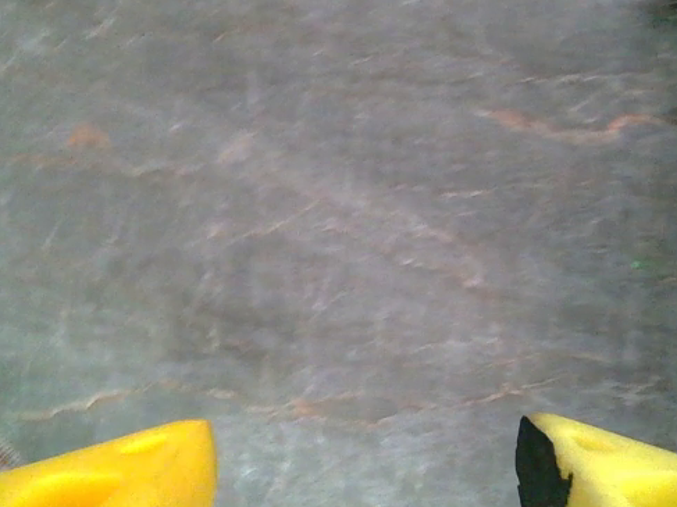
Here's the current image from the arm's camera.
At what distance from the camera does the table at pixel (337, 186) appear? ~307 millimetres
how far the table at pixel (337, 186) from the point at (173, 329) ~117 millimetres
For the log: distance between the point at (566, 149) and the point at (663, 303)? ~121 millimetres
